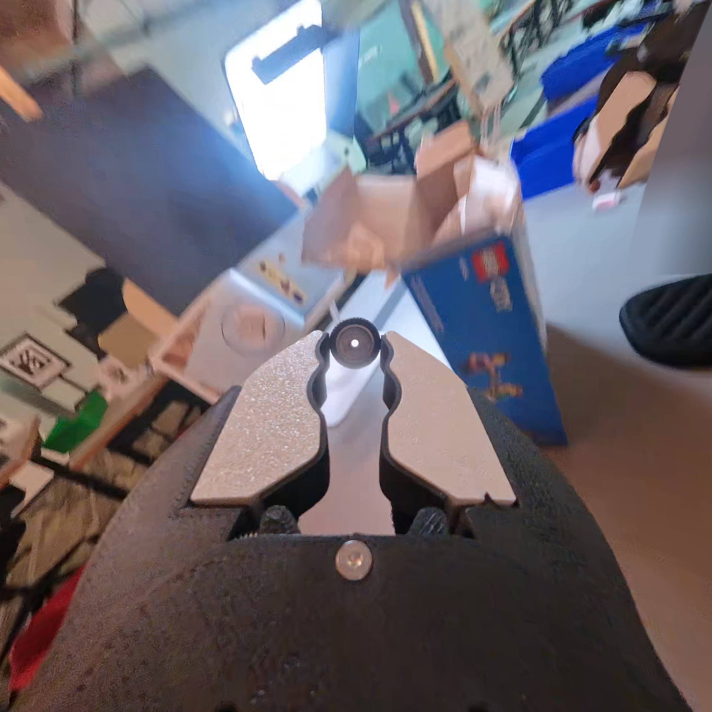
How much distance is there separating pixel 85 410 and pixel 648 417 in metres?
1.974

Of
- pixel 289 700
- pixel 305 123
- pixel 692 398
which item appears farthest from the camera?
pixel 305 123

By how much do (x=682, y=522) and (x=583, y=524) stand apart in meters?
0.307

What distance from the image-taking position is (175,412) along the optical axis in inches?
116.87

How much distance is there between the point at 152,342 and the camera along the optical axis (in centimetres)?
156.6

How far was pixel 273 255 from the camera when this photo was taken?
495 millimetres

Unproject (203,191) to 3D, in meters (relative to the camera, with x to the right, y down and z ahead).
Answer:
(-0.241, -0.261, 0.474)

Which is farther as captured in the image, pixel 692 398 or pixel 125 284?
pixel 125 284

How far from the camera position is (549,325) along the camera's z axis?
44.3 cm

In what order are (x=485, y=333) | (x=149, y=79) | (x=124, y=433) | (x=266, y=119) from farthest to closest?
1. (x=124, y=433)
2. (x=266, y=119)
3. (x=149, y=79)
4. (x=485, y=333)

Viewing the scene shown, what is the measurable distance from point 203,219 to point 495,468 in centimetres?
53.5

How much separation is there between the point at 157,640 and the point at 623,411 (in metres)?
0.419

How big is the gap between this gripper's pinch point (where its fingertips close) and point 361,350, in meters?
0.011

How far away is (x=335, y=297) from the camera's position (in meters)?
0.530

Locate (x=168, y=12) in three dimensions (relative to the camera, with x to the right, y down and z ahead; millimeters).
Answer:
(-2263, -4143, 3599)

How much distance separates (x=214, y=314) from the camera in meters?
0.413

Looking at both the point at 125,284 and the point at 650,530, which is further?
the point at 125,284

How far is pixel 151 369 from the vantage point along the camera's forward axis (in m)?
1.597

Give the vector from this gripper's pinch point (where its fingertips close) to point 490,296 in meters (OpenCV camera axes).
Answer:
(0.097, -0.034, 0.072)

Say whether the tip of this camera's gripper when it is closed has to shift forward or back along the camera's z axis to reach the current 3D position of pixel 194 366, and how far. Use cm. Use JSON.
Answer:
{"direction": "forward", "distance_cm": 25.7}

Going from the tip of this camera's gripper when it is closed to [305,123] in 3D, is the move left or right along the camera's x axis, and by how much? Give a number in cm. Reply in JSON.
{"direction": "left", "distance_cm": 11.7}

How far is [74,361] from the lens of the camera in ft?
11.632

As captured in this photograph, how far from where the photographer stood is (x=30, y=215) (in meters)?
3.441

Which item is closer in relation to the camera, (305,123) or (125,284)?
(125,284)

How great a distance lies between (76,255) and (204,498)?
16.948 feet

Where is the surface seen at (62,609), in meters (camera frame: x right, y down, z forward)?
(-1.437, 1.242, 1.464)

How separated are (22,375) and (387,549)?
288.0 cm
